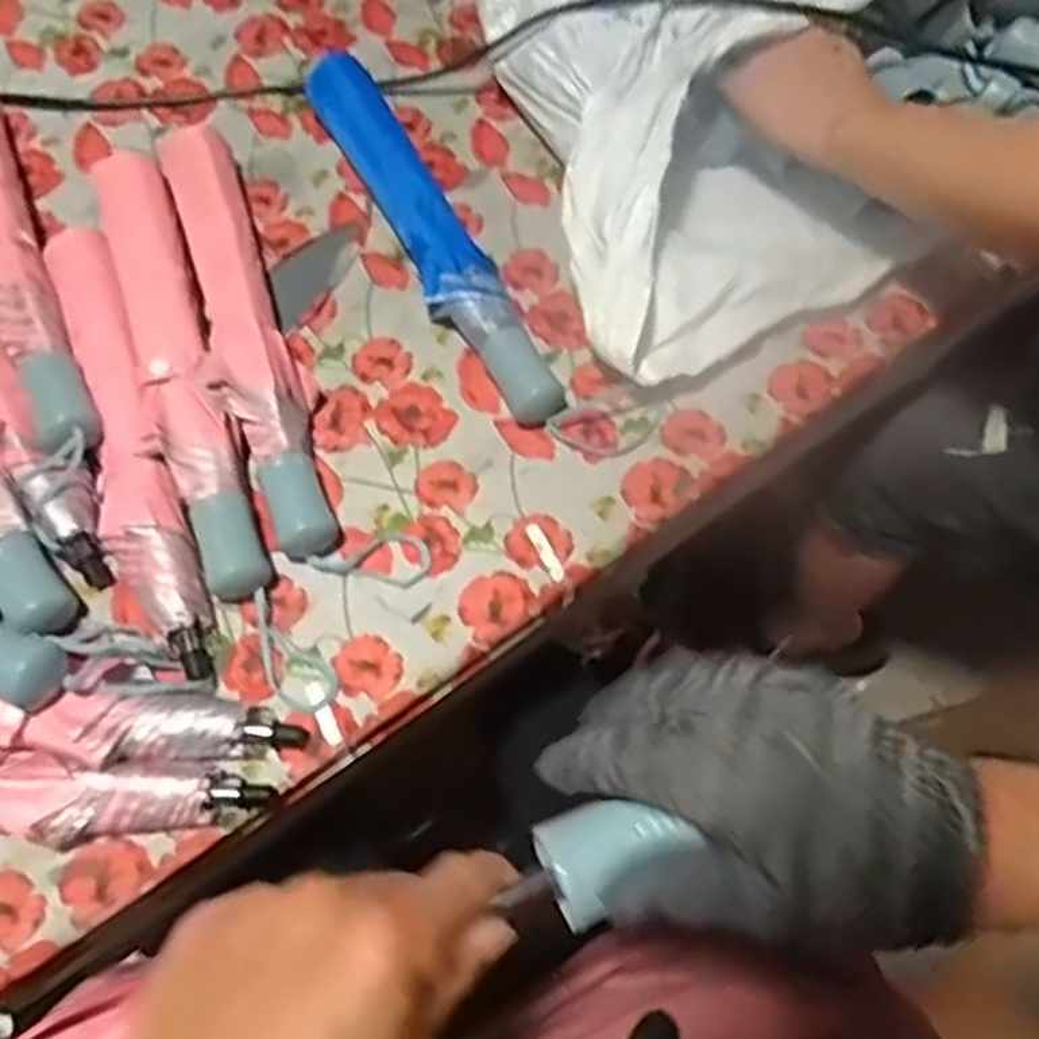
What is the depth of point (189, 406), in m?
0.583
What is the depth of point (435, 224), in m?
0.632
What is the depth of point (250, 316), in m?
0.593
